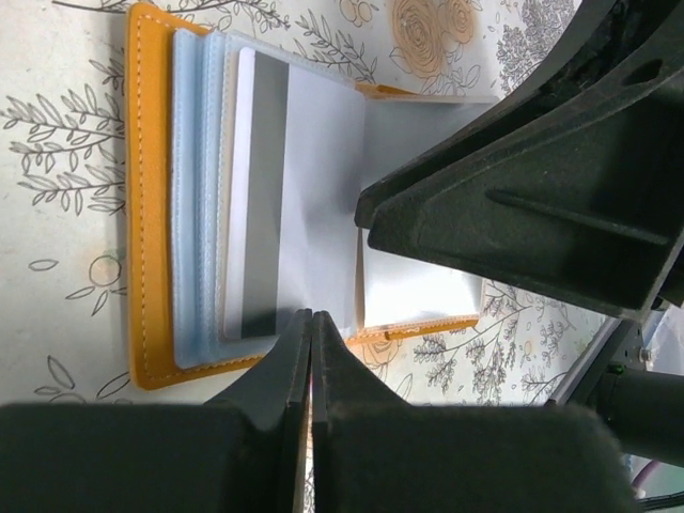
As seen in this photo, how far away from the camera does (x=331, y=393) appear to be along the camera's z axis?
3.19 inches

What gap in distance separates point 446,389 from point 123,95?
0.187m

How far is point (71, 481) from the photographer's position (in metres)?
0.029

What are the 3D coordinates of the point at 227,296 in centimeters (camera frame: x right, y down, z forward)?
(-3.3, 1.2, 13.2)

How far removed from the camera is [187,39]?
0.124 meters

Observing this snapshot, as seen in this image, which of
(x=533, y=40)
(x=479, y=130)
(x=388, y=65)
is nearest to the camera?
(x=479, y=130)

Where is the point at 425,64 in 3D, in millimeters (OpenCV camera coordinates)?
(40, -92, 223)

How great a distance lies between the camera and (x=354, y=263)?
0.551ft

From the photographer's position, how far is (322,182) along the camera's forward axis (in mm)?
156

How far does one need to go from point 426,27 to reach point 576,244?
0.456ft

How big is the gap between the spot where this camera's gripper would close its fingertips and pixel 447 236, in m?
0.049

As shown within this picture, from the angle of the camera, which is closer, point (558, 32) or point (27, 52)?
point (27, 52)

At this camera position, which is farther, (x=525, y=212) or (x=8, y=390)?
(x=525, y=212)

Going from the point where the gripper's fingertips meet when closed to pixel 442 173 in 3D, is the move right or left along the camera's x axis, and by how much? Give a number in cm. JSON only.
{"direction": "right", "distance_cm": 3.8}

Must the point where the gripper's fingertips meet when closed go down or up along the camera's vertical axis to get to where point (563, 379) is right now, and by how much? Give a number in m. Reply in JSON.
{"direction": "down", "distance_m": 0.066}

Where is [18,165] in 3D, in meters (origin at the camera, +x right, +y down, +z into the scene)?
(-0.077, -0.022, 0.106)

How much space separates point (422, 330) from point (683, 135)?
0.375 ft

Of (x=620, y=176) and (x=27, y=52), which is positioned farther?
(x=620, y=176)

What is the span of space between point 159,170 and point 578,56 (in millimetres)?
134

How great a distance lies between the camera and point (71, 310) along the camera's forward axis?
0.113 metres

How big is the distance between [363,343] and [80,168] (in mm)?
117

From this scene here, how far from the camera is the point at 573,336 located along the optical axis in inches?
13.39

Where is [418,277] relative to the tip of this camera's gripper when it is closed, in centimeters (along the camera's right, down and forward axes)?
(4.0, -1.2, 4.0)

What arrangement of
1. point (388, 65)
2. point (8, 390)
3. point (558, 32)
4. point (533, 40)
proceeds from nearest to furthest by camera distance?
point (8, 390) < point (388, 65) < point (533, 40) < point (558, 32)

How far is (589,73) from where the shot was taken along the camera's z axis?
14.8 cm

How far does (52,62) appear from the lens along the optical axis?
0.365 ft

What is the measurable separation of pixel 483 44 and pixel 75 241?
0.239m
